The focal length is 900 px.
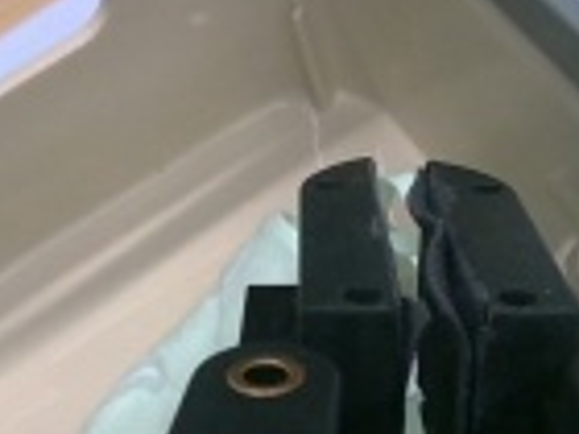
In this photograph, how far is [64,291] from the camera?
235 mm

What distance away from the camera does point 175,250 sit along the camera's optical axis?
0.765 feet

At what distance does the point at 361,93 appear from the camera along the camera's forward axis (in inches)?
9.28

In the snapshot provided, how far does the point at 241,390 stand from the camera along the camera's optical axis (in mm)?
74

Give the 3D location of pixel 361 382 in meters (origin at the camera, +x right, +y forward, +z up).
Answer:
(0.007, 0.083, -0.016)

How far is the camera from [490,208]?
0.331 feet

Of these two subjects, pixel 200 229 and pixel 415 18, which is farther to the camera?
pixel 200 229

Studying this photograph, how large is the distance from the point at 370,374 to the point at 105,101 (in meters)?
0.154

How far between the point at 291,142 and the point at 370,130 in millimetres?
21

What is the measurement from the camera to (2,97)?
8.20 inches

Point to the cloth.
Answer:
(163, 398)

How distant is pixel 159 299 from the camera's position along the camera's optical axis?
0.227m

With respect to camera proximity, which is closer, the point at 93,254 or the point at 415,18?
the point at 415,18

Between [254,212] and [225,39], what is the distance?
1.74 inches

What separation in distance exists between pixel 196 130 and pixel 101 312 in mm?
54

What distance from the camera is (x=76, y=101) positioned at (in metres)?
0.218

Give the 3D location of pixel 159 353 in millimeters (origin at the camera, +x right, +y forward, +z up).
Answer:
(-27, 186, -28)
